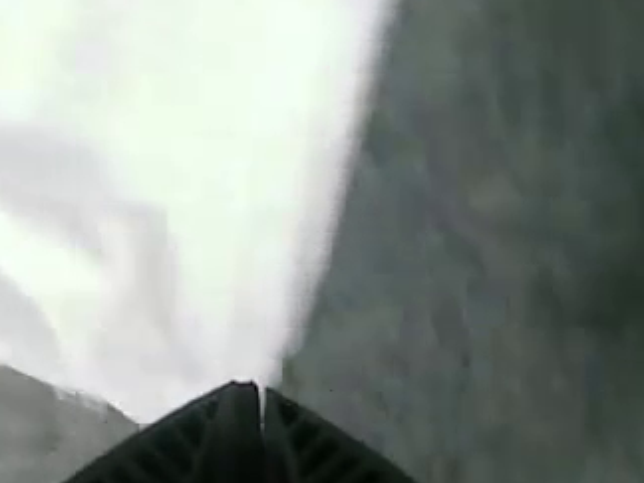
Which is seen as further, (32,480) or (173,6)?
(32,480)

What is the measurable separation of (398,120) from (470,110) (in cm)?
1.9

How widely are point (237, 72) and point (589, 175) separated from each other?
0.099 m

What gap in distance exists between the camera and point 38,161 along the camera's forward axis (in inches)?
9.49

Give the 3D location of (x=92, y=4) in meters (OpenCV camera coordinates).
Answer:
(-0.059, -0.061, 0.233)

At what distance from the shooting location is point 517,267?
250 mm

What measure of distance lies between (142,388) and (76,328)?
25mm

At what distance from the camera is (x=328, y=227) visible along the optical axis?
24.6 cm

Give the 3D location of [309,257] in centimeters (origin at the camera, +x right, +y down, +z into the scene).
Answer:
(-0.4, 0.4, 24.8)

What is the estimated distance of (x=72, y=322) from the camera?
0.821 ft

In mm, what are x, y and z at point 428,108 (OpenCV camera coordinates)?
(28, -36, 240)

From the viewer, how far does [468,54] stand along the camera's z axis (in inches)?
9.35

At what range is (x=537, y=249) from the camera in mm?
249

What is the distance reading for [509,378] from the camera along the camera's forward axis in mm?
256

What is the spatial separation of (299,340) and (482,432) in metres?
0.060

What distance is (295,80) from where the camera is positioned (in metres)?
0.238

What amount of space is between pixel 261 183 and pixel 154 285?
0.136 feet

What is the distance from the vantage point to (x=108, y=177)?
0.242 meters

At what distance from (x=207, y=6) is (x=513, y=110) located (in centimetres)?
8.5
